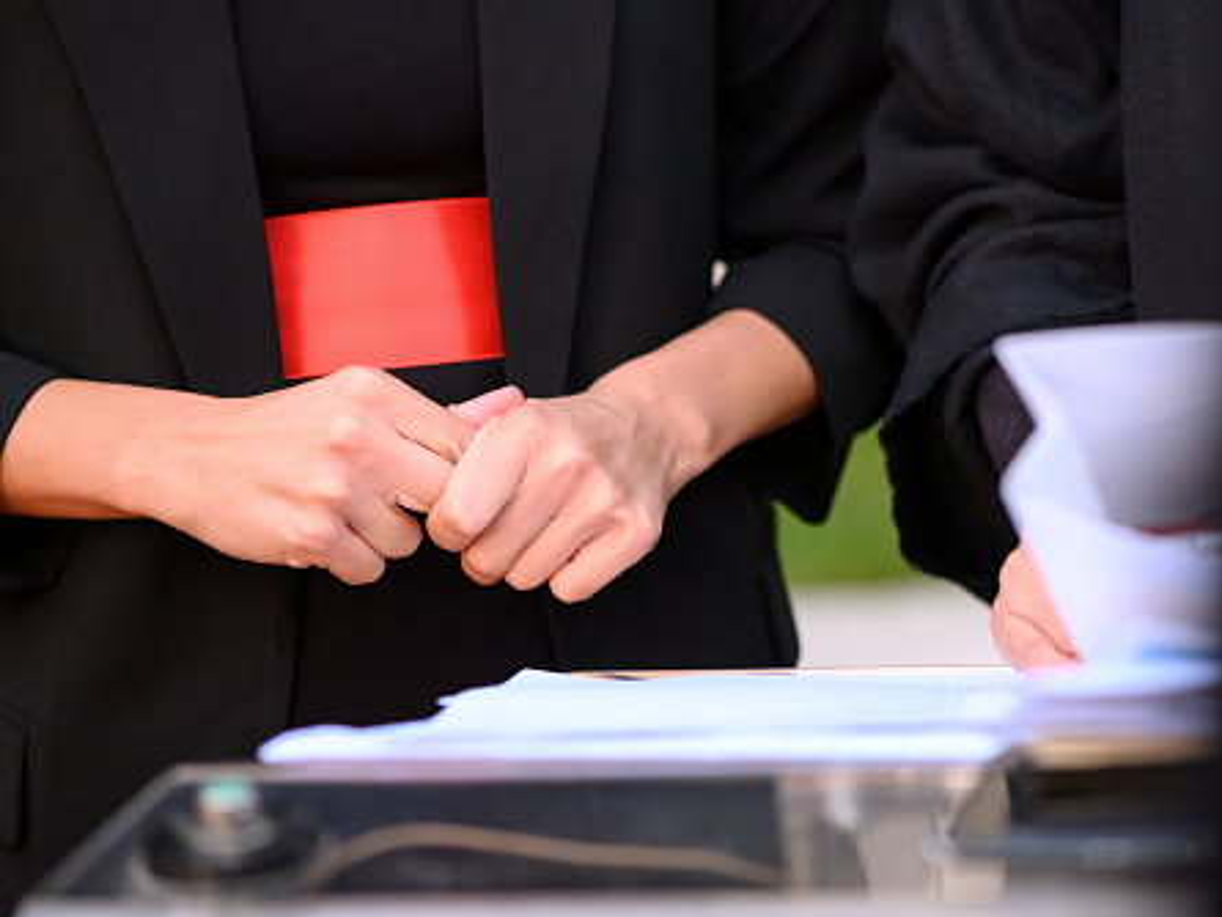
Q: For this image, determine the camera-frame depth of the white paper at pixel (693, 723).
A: 0.89 m.
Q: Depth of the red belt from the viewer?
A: 1.32 m.
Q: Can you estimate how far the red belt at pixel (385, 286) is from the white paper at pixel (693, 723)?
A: 0.49 m.
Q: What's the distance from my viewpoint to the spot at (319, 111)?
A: 1.32 m.
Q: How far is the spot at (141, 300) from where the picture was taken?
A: 1.31 m.
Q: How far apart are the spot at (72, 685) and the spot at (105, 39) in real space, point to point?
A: 0.32 m.
